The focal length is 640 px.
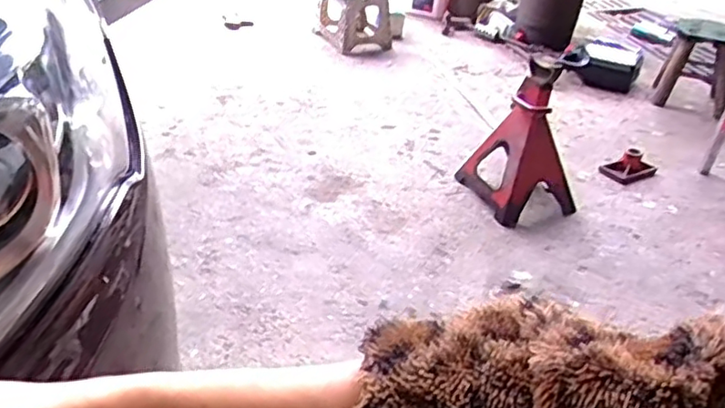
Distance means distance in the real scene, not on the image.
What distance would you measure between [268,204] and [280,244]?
15.9 cm

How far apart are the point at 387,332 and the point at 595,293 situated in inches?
47.75

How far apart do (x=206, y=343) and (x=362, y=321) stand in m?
0.309

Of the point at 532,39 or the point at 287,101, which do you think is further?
the point at 532,39

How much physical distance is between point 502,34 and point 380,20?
461 mm

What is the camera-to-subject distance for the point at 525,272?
4.678 feet

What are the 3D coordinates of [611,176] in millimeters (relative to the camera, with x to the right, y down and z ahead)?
(685, -76, 1747)

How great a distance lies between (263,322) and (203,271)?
0.202m

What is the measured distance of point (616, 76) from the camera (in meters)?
2.067

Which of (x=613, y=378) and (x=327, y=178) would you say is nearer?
(x=613, y=378)

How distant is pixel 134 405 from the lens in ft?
0.725

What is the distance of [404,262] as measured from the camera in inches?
57.19

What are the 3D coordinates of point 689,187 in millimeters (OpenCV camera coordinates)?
(898, -46, 1743)

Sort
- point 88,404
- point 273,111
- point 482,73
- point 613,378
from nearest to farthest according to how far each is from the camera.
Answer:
1. point 88,404
2. point 613,378
3. point 273,111
4. point 482,73

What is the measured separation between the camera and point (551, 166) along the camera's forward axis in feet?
4.850

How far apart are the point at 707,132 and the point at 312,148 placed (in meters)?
1.295

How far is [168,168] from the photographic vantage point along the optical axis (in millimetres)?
1725

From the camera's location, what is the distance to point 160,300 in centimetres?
59.5

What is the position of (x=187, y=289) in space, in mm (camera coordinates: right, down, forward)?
(-363, 176, 1316)

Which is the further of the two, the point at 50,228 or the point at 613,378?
the point at 50,228

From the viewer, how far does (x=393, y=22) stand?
2.383 meters

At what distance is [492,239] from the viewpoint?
152.5cm

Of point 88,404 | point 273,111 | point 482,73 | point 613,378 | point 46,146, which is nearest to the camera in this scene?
point 88,404
